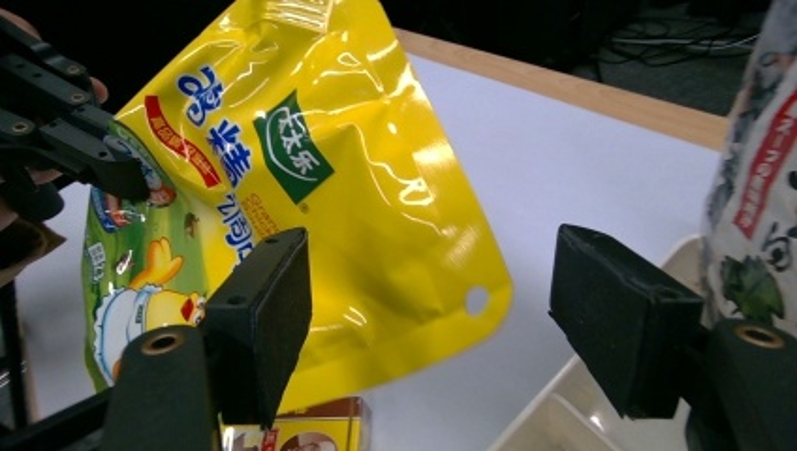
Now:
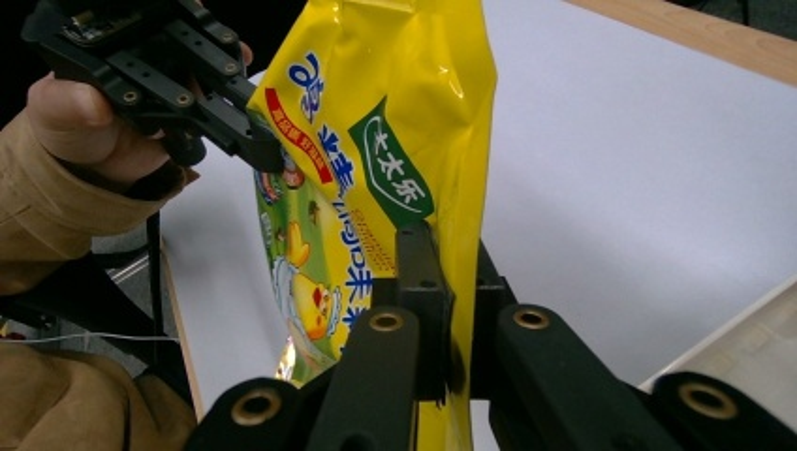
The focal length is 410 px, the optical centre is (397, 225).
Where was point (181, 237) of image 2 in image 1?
[46, 319]
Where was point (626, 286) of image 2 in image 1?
[521, 308]
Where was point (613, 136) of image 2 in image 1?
[495, 173]
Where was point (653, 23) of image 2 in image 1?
[517, 79]
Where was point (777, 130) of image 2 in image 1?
[623, 158]
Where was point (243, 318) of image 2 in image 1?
hidden
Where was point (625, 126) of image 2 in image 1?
[503, 164]
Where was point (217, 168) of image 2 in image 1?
hidden
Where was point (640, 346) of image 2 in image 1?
[539, 365]
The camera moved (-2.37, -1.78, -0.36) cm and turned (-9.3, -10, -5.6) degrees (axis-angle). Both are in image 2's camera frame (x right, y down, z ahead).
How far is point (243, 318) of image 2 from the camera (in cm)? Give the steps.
In image 1: hidden, so can't triangulate
Estimated depth ≈ 33.2 cm
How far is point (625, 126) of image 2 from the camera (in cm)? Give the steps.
In image 1: (503, 164)
Lens distortion: small
With the camera's turn undone = (503, 164) rotated by (9.3, 10, 5.6) degrees = (599, 103)
Disparity in x = 599 - 625 = -26 px
Pixels from centre = 599 - 397 = 202 px
Depth = (focal length * move right - pixels from centre * move ahead) / disparity = (410 * (-2.37) - 202 * (-0.36)) / (-26) = (-971.7 - (-72.72)) / (-26) = -898.98 / (-26) = 34.6 cm
